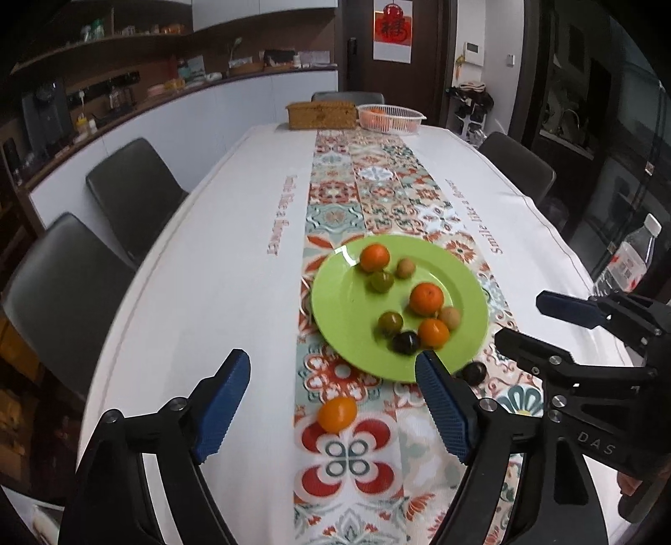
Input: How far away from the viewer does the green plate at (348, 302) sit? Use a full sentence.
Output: The green plate at (348, 302) sits 0.312m from the camera.
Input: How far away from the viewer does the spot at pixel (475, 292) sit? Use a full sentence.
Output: The spot at pixel (475, 292) sits 0.304m from the camera.
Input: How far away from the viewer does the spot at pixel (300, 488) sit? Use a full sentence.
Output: The spot at pixel (300, 488) sits 0.181m from the camera.
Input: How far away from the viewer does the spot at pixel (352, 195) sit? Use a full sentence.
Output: The spot at pixel (352, 195) sits 0.495m from the camera.
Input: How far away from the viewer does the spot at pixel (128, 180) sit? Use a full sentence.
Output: The spot at pixel (128, 180) sits 0.673m from the camera.
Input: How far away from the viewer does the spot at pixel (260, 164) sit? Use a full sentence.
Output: The spot at pixel (260, 164) sits 0.624m from the camera.
